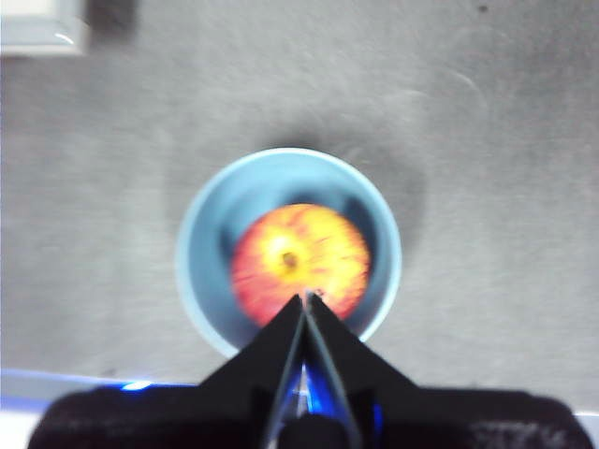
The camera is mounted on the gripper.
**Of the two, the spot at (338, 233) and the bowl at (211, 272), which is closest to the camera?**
the spot at (338, 233)

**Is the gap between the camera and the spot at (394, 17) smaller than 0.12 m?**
no

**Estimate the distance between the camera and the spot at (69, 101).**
0.312 m

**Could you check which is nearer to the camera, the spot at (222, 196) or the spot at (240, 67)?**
the spot at (222, 196)

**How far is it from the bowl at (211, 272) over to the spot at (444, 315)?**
0.153 m

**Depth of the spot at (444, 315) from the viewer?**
0.276 m

